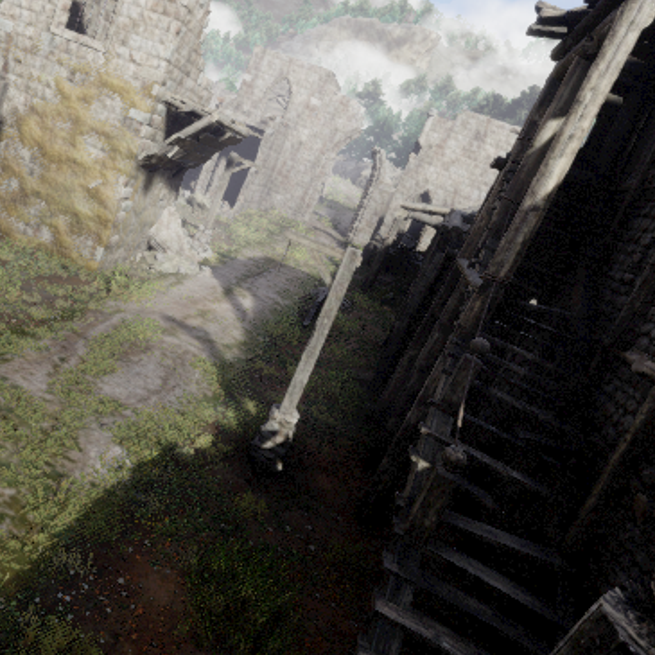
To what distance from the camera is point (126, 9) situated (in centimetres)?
1620

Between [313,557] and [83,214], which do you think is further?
[83,214]

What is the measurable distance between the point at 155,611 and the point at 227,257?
19956 mm

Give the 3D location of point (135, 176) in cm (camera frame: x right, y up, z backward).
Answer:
(-638, 503, -1793)

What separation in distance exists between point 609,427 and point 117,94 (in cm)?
1571

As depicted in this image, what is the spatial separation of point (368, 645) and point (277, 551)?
292 centimetres

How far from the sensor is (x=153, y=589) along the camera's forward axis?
7.96m

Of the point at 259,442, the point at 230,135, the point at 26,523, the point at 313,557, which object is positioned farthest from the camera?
the point at 230,135

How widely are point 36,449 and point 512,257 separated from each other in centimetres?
864

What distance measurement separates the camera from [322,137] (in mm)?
40064

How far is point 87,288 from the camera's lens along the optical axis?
16665 millimetres

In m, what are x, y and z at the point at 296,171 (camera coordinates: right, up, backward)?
(-2.30, 11.35, -40.53)

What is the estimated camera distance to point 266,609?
798 centimetres

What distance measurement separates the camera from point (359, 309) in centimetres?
2695

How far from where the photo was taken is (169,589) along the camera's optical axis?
8098 mm

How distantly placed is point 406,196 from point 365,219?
3.20m

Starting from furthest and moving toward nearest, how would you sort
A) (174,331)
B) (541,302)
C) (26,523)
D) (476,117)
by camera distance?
(476,117)
(174,331)
(541,302)
(26,523)

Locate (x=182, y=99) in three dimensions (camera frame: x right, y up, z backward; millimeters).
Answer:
(-4682, 7373, -17369)

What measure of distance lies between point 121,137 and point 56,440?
11129 mm

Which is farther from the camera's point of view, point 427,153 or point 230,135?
point 427,153

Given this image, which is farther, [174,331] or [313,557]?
[174,331]

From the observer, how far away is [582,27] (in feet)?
38.9

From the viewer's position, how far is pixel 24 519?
777cm
